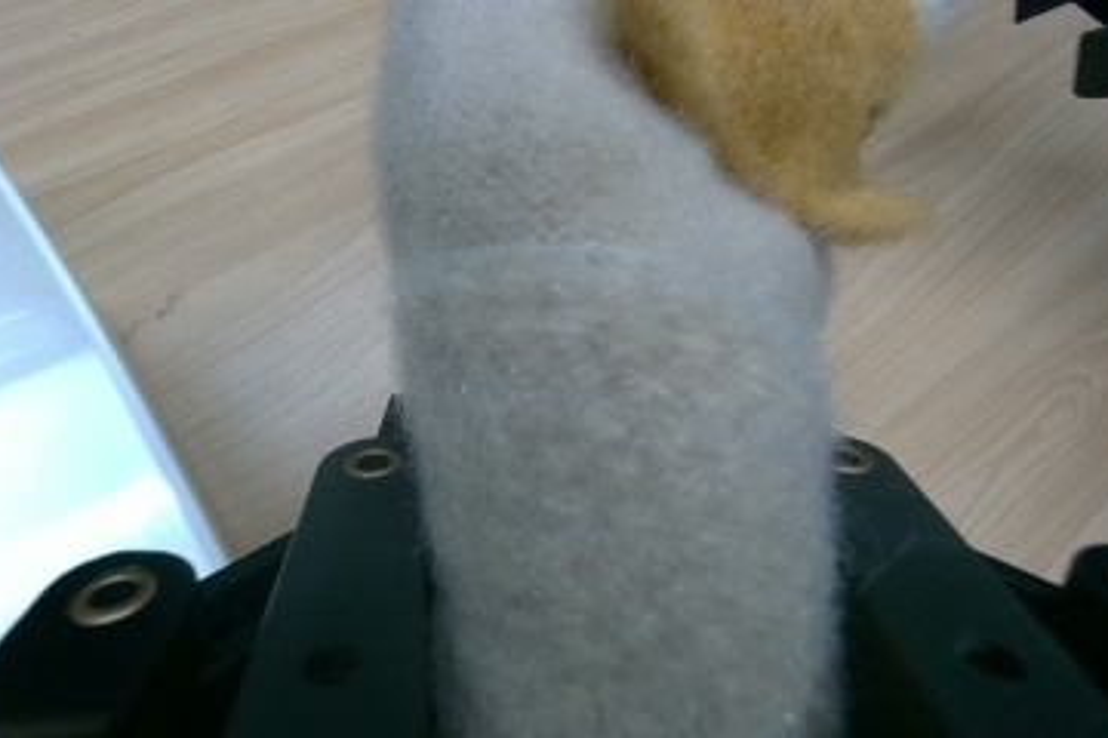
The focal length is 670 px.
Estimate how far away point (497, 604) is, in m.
0.060
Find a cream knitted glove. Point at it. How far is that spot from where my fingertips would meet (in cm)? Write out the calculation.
Where the fingertips would meet: at (583, 381), depth ≈ 11.2 cm
Cream knitted glove: at (610, 287), depth ≈ 6.3 cm
Ahead = object depth - fingertip depth = 6.3 - 11.2 = -4.9 cm
Right of the fingertips ≈ -0.2 cm
Down from the fingertips ≈ -1.0 cm
Distance = sqrt(ahead^2 + right^2 + down^2) = sqrt((-4.9)^2 + (-0.2)^2 + (-1.0)^2) = 5.0 cm
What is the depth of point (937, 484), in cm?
26.0
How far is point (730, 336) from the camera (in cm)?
6.3
